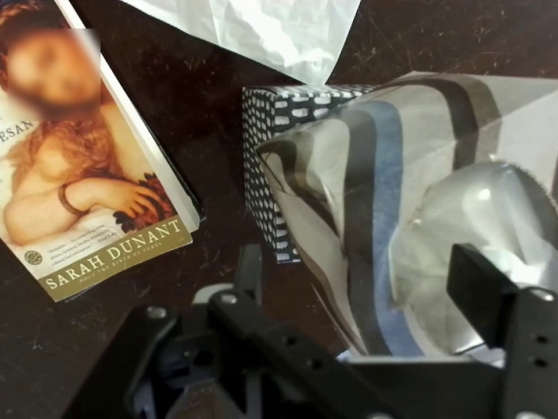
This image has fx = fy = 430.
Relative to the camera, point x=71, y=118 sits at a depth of 11.8 inches.
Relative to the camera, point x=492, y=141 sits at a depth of 6.4 inches.
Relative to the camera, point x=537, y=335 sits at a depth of 3.7 inches.
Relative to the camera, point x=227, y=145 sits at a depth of 15.6 inches.
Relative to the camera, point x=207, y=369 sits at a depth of 4.6 inches.
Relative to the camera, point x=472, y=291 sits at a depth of 5.8 inches.
